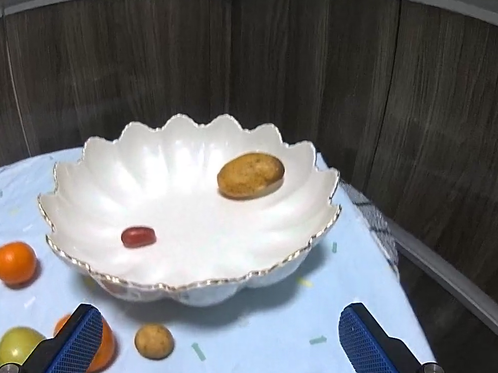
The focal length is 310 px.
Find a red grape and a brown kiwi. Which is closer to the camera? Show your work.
Red grape: at (137, 236), depth ≈ 28.5 cm
Brown kiwi: at (251, 174), depth ≈ 33.5 cm
Compare the depths: 28.5 < 33.5
Answer: red grape
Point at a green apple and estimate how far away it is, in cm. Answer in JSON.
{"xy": [19, 346], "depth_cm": 16.1}
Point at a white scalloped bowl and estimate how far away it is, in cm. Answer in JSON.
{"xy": [95, 194], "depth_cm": 33.0}
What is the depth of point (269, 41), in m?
0.494
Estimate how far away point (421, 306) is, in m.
0.388
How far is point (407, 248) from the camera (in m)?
0.392
